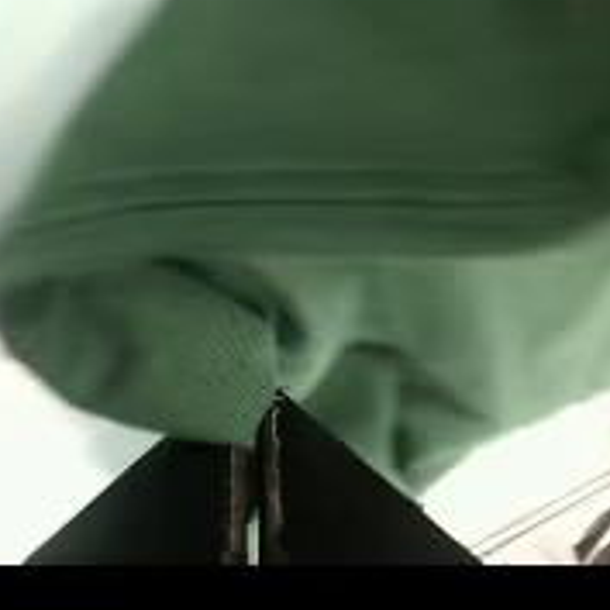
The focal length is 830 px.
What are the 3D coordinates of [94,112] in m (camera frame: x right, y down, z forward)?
(-0.035, -0.033, 0.137)

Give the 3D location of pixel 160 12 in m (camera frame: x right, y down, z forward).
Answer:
(-0.023, -0.048, 0.132)

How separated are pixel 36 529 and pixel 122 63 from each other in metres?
0.122

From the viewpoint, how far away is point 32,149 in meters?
0.135

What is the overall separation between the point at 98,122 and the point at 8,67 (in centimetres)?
1.8

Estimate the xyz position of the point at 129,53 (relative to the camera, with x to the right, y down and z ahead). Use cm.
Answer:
(-2.9, -4.2, 13.5)

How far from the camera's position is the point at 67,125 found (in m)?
0.137

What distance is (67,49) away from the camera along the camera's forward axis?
0.129 metres

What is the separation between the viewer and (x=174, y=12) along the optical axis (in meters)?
0.132

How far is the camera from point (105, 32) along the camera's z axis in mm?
131

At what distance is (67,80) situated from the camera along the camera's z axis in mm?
132

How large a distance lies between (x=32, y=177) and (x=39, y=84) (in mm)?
17

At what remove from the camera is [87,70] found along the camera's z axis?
133 millimetres

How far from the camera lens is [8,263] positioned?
0.472ft

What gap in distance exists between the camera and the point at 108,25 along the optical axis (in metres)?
0.131
